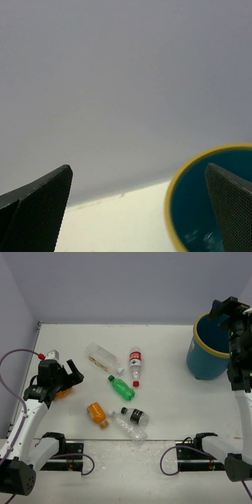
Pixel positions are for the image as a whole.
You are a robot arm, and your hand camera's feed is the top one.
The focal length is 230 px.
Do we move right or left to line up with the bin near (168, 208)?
right
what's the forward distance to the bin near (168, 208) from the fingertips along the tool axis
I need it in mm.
64
